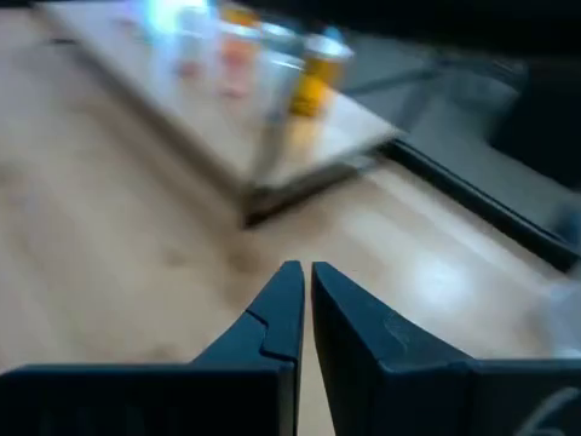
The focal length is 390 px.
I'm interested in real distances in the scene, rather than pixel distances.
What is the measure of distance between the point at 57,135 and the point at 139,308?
0.211m

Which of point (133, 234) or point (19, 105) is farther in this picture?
point (19, 105)

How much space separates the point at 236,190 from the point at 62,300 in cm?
16.6

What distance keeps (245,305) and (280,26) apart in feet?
0.862

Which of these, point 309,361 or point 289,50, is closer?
point 309,361

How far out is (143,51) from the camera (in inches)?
16.43

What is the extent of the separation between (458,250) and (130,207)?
0.285 m

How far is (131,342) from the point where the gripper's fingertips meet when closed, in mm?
170

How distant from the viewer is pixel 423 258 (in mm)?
340

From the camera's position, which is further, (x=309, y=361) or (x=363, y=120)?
(x=363, y=120)

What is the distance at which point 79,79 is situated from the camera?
435 mm

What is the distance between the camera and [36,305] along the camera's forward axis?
235mm

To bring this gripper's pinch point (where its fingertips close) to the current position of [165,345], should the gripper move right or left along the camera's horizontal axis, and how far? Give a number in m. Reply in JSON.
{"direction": "left", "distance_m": 0.083}

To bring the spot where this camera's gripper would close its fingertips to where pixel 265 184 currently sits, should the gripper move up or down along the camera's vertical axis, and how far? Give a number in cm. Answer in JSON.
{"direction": "up", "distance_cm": 4.4}

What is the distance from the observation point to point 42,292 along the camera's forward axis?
0.243 metres

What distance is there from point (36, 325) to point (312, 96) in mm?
285

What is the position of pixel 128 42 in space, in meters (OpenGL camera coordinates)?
(-0.178, 0.193, -0.425)

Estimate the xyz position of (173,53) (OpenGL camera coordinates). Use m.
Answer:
(-0.129, 0.181, -0.427)

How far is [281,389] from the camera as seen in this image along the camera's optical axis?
35mm

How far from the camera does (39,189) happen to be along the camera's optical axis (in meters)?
0.305

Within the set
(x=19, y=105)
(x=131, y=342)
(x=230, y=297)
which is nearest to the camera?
(x=131, y=342)

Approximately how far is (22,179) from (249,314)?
318mm

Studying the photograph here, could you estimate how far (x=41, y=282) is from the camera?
0.248 m

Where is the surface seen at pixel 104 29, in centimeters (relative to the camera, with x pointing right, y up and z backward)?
(-21.3, 21.5, -43.9)

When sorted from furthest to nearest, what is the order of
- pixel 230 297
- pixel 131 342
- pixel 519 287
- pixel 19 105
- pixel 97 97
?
pixel 97 97 > pixel 19 105 > pixel 519 287 > pixel 230 297 > pixel 131 342

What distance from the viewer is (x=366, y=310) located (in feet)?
0.252

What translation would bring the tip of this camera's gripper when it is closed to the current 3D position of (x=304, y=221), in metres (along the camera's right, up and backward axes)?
(0.005, 0.016, -0.234)
